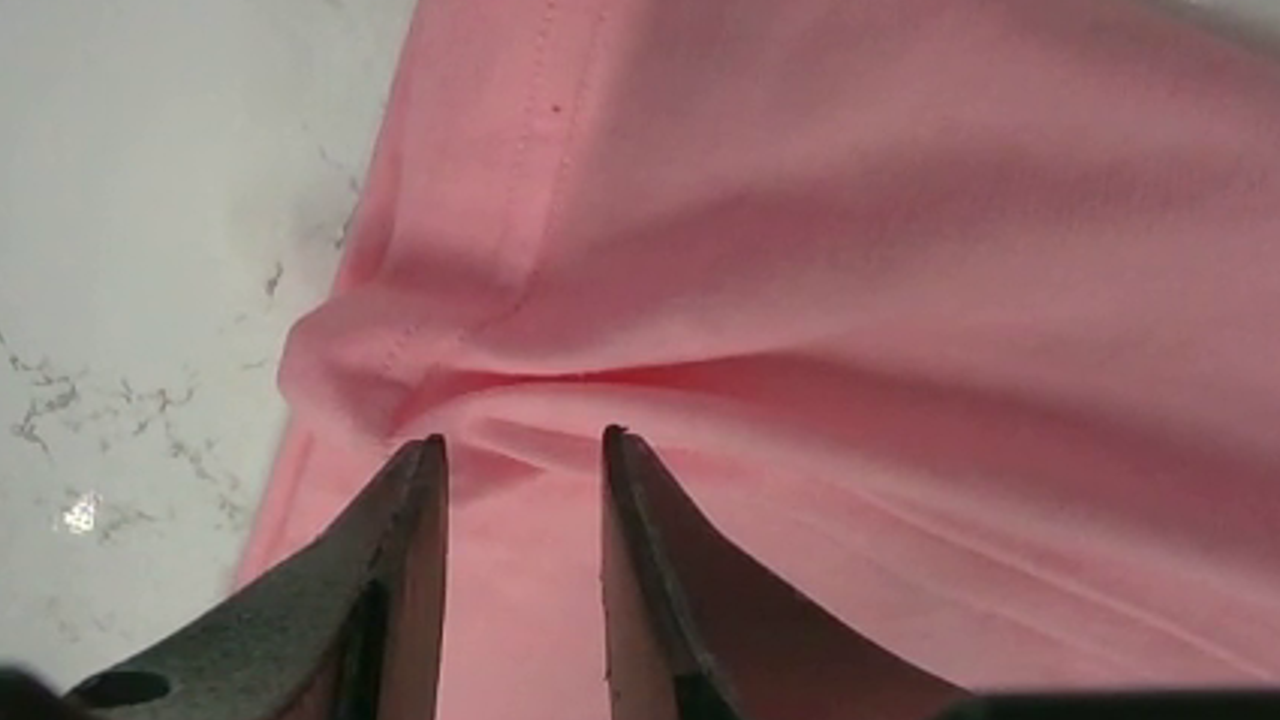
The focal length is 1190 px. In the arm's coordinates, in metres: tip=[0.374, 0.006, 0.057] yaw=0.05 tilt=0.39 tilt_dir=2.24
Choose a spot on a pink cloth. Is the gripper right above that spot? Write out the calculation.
Pink cloth: at (1046, 320)
Where the gripper would land: (566, 344)
Gap right in the image: about 0.065 m
Gap up in the image: about 0.007 m
Image right, in the arm's axes = (cos(yaw), sin(yaw)) = (cos(0.05), sin(0.05)) = (0.999, 0.050)
Image up, in the arm's axes = (-sin(yaw), cos(yaw)) = (-0.050, 0.999)
Move = gap right * image right + gap up * image up = 0.065 * (0.999, 0.050) + 0.007 * (-0.050, 0.999) = (0.065, 0.010) m
Goal = tip + move = (0.374, 0.006) + (0.065, 0.010) = (0.439, 0.016) m
Distance to move = sqrt(0.065^2 + 0.010^2) = 0.066 m
Lined up (within 0.02 m)? 0.066 >= 0.02, so no
